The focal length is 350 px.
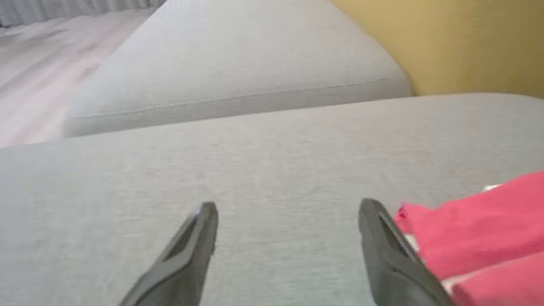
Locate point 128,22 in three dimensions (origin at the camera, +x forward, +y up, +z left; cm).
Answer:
(284.6, 100.7, 111.0)

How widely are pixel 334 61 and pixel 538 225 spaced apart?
45.3 cm

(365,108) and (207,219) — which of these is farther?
(365,108)

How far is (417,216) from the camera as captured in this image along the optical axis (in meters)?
0.159

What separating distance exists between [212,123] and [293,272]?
0.220 metres

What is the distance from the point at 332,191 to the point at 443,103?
0.654 feet

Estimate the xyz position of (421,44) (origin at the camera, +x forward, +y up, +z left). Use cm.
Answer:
(55.7, 16.9, -23.3)

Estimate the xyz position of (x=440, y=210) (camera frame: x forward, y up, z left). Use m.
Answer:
(0.156, -0.026, -0.077)

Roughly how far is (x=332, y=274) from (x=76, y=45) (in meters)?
2.687

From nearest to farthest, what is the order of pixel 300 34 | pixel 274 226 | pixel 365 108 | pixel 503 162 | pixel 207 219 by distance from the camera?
pixel 207 219 → pixel 274 226 → pixel 503 162 → pixel 365 108 → pixel 300 34

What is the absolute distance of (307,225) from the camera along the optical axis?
20.4 cm

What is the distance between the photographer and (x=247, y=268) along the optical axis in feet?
0.591

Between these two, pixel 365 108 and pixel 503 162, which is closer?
pixel 503 162

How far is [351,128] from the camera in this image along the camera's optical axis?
0.313m

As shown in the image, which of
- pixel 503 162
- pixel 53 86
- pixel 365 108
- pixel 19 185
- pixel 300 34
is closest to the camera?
pixel 503 162

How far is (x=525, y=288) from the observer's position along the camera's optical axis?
0.104 meters

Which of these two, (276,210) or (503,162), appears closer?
(276,210)

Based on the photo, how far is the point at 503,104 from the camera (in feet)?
1.132

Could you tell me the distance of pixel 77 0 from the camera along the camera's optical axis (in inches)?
128.73

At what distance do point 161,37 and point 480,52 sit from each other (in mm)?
569

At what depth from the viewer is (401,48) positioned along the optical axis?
0.624 metres

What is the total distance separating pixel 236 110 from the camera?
0.512 meters

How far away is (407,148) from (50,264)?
0.251 m
